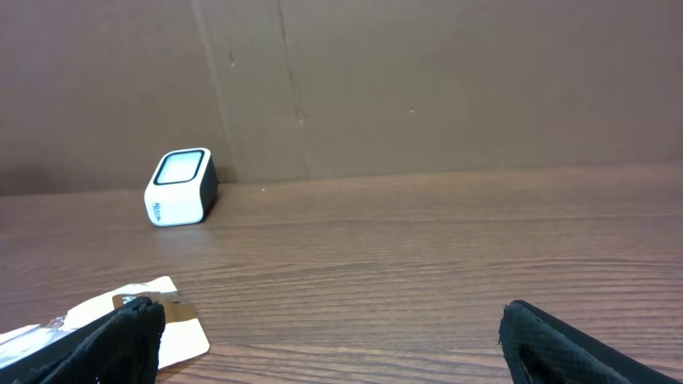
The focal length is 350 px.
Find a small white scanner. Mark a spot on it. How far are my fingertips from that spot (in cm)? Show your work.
Where the fingertips would meet: pixel (337, 317), depth: about 9.5 cm
Small white scanner: pixel (181, 192), depth: about 52.6 cm
Ahead = object depth - fingertip depth = 52.6 - 9.5 = 43.1 cm
Right of the fingertips: about -23.8 cm
Down from the fingertips: about -3.2 cm
Distance = sqrt(ahead^2 + right^2 + down^2) = sqrt(43.1^2 + (-23.8)^2 + (-3.2)^2) = 49.3 cm
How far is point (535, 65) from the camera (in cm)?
51.8
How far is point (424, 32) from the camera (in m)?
0.52
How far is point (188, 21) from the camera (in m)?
0.56
